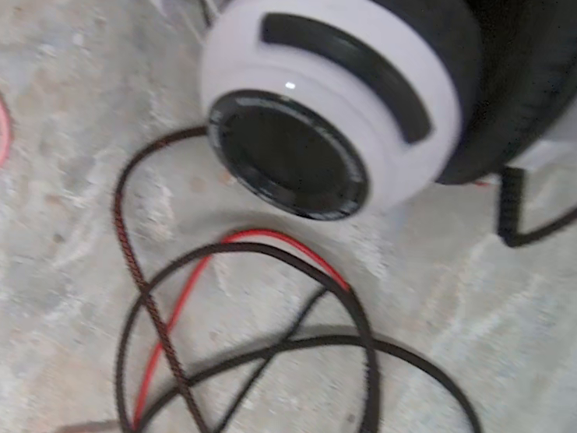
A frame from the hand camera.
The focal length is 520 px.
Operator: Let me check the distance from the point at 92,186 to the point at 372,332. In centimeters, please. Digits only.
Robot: 15.0
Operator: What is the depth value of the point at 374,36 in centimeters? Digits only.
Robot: 17.7
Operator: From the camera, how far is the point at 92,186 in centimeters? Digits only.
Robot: 23.9
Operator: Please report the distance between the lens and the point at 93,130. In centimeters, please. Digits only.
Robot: 24.1
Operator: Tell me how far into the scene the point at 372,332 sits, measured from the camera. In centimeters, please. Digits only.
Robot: 27.0
